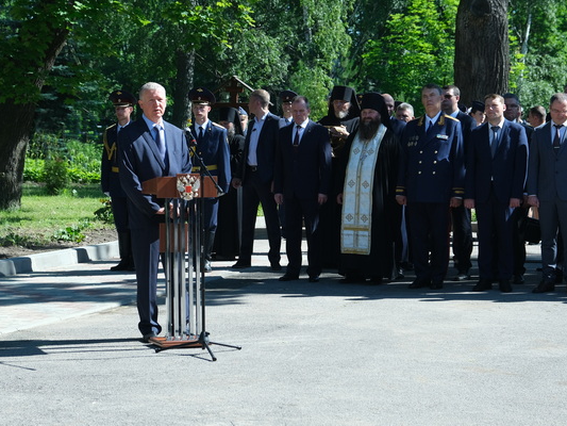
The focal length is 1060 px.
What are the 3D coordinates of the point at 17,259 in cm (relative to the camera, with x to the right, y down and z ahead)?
(-328, 57, 1303)

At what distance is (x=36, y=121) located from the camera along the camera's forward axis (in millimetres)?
39227

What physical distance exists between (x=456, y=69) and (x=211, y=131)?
5493 mm

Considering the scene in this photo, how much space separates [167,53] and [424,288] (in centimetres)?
2879

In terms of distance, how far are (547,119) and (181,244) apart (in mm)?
5433

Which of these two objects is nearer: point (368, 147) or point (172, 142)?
point (172, 142)

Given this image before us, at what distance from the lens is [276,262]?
13.4 m

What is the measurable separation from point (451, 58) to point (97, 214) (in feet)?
99.2

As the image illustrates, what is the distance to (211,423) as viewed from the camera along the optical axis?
5.85m

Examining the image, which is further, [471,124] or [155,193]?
[471,124]

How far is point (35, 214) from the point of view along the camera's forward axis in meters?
19.1

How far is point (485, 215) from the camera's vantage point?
11.5m

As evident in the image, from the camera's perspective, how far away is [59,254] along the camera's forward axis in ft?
45.3

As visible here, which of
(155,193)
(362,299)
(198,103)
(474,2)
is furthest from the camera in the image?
(474,2)

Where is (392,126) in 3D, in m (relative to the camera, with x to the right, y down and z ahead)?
(1.34, -1.07, 13.06)

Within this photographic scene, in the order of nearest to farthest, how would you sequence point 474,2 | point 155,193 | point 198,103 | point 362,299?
1. point 155,193
2. point 362,299
3. point 198,103
4. point 474,2

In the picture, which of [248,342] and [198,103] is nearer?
[248,342]

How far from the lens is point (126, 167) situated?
26.8ft

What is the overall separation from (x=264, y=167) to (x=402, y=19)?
1372 inches

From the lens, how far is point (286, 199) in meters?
12.4

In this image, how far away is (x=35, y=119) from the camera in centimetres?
3920

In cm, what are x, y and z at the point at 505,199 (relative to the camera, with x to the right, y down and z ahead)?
(239, -14, 1134)

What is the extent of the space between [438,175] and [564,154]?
1.34 m
